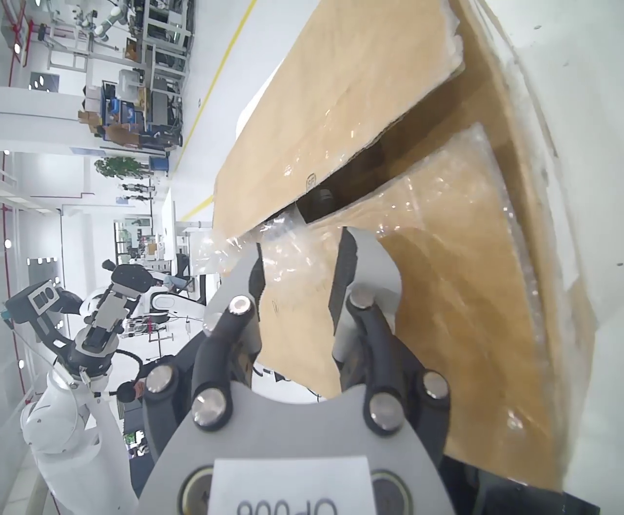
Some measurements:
the point at 411,72 observed depth	7.3 centimeters
the point at 351,342 observed depth	8.1 centimeters
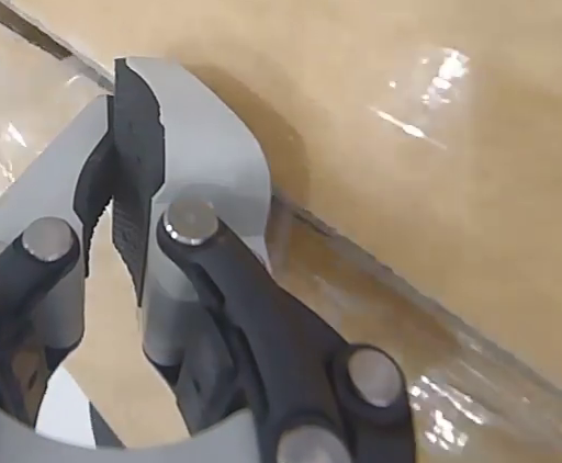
the point at 265,345 observed depth	7.3 centimeters
the point at 449,288 observed depth	9.0 centimeters
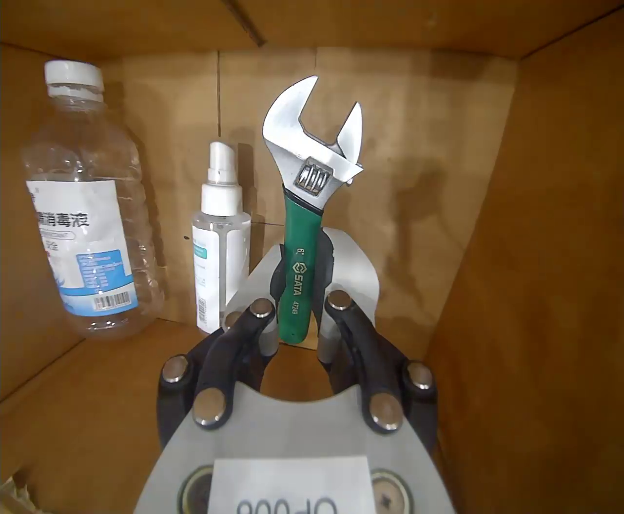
the point at 462,409 observed depth	13.4 centimeters
the point at 250,427 observed depth	5.3 centimeters
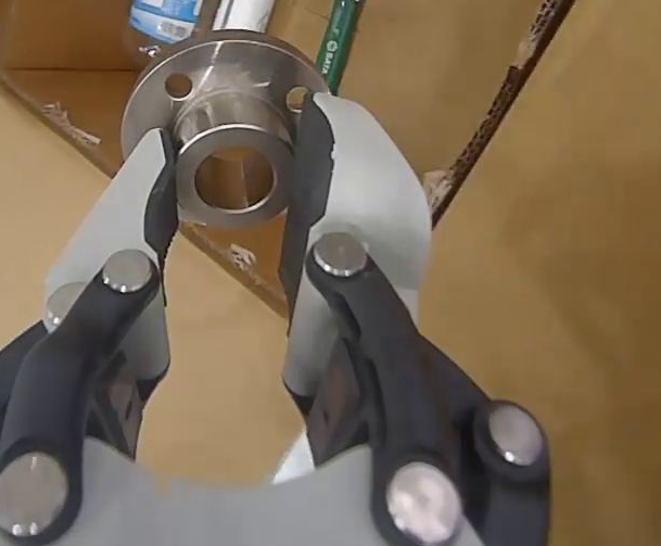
the point at 524,507 observed depth	7.5 centimeters
the point at 232,112 observed depth	11.3 centimeters
